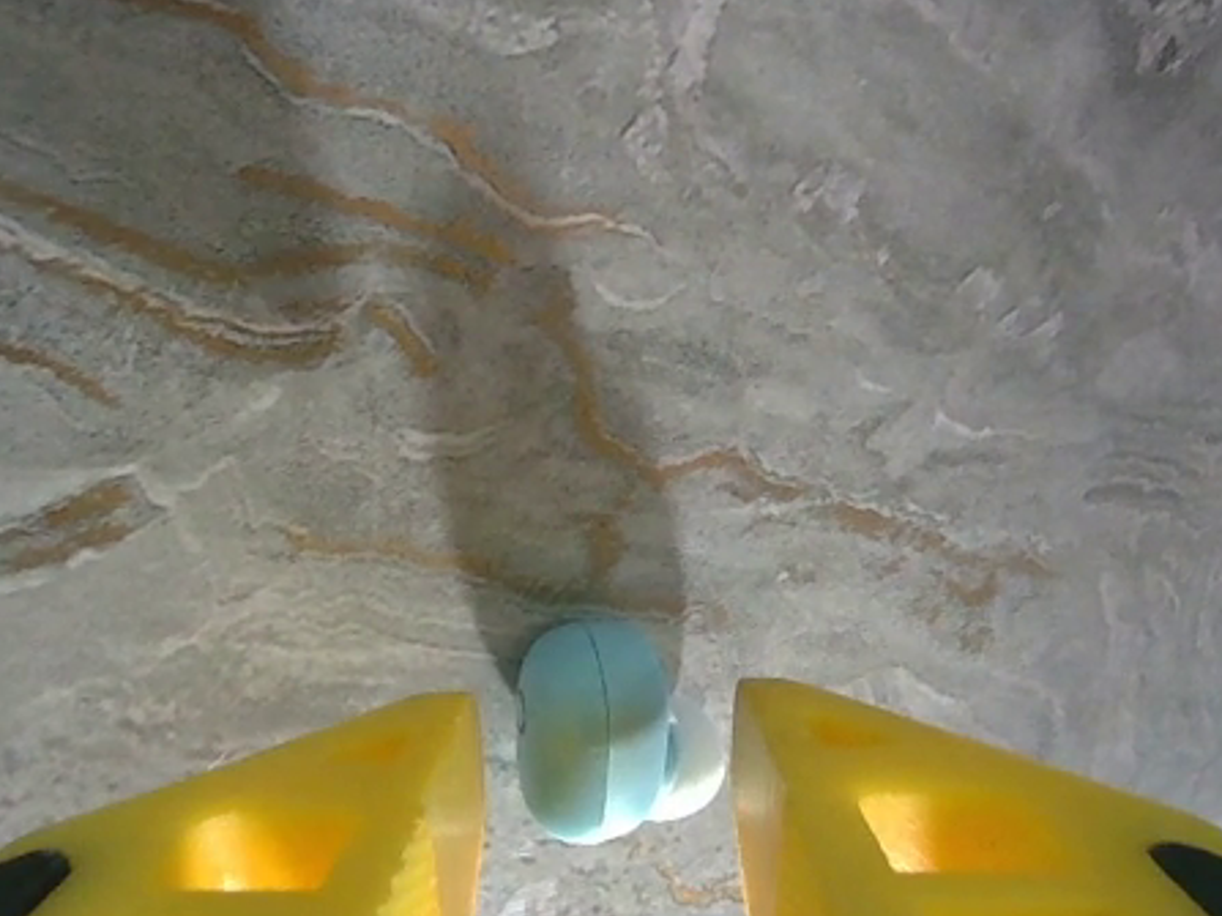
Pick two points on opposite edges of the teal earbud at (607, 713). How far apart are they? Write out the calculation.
Physical span ≈ 1.9 cm
Edges: (579, 619), (640, 823)
Span in pixels = sqrt((640 - 579)^2 + (823 - 619)^2) = 213 px
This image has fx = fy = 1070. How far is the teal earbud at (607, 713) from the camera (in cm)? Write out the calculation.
Depth = focal length * physical span / span in pixels = 1070 * 1.9 / 213 = 9.5 cm
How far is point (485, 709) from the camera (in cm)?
10.7
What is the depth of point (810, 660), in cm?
12.1
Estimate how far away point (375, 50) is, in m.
0.082
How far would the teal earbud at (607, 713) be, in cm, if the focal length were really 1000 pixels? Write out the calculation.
Depth = focal length * physical span / span in pixels = 1000 * 1.9 / 213 = 8.9 cm
